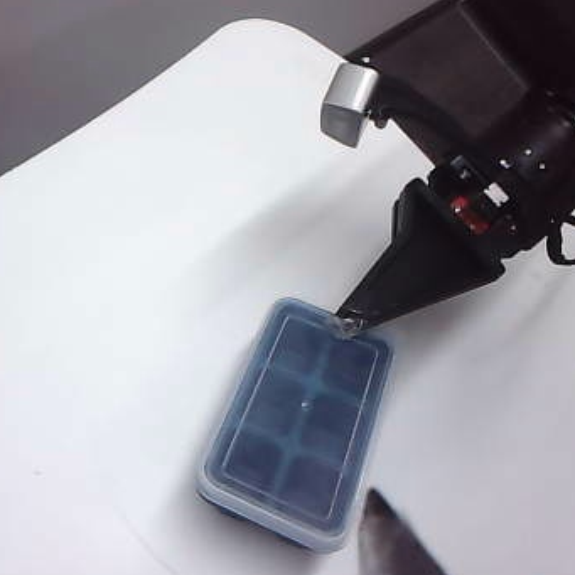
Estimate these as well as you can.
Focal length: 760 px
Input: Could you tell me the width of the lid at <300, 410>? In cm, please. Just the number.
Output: 6.5
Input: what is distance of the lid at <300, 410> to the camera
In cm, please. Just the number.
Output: 34.7
